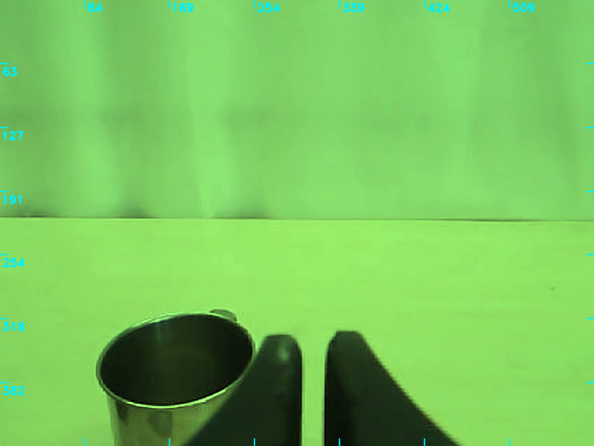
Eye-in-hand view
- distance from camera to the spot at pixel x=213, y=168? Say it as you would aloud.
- seventy-five centimetres
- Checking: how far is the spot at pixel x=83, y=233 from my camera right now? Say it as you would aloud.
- seventy-three centimetres
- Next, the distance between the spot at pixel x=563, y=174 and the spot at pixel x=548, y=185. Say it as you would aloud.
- two centimetres
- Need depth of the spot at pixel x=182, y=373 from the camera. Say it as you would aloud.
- forty-one centimetres
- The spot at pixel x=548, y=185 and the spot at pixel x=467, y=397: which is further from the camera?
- the spot at pixel x=548, y=185
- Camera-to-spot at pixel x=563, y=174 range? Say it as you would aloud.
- seventy-four centimetres
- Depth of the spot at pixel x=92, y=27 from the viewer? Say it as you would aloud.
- sixty-eight centimetres
